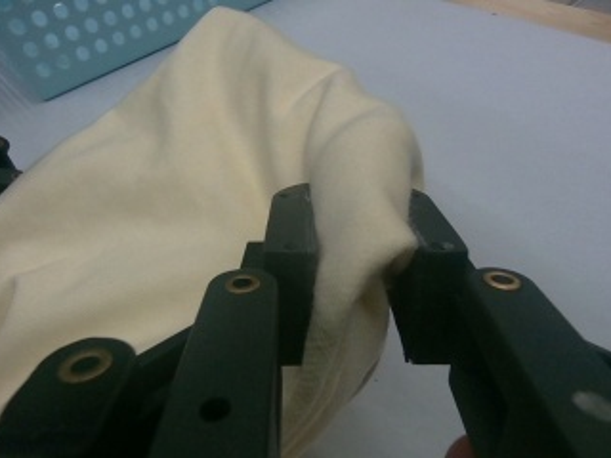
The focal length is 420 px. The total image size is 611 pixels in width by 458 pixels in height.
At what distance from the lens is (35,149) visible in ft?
0.908

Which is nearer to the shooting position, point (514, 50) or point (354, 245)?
point (354, 245)

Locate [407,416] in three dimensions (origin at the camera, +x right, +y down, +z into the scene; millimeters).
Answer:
(37, 67, 147)

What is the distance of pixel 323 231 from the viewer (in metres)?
0.087

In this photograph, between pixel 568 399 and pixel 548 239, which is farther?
pixel 548 239

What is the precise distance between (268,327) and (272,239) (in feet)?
0.075

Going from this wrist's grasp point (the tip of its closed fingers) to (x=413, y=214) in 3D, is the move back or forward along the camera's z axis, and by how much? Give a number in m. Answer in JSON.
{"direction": "back", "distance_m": 0.022}

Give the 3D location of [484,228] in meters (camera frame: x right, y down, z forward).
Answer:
(0.087, 0.000, 0.199)

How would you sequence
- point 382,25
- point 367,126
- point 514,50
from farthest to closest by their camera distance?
point 382,25 → point 514,50 → point 367,126

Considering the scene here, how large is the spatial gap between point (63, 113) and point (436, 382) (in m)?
0.304

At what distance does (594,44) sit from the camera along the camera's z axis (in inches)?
11.77

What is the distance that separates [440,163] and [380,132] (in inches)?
5.68

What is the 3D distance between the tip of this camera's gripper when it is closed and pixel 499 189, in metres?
0.138

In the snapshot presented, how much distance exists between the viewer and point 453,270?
77mm

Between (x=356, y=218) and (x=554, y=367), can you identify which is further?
(x=356, y=218)

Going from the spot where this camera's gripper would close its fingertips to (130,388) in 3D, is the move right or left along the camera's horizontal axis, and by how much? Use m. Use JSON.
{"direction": "left", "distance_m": 0.037}

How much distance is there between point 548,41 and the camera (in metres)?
0.310

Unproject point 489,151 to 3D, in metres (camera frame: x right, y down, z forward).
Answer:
(0.106, -0.044, 0.235)

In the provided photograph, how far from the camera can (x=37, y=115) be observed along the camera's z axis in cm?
30.6

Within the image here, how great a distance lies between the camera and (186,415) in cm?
4.9

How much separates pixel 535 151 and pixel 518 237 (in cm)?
6.8

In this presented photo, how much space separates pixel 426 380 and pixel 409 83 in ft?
0.695

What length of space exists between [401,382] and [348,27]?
307 mm

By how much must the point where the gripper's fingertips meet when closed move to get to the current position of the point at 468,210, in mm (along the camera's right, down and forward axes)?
(70, -16, 95)

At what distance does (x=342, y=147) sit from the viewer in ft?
0.327

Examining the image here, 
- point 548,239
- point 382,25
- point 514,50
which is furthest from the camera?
point 382,25

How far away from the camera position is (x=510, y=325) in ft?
0.204
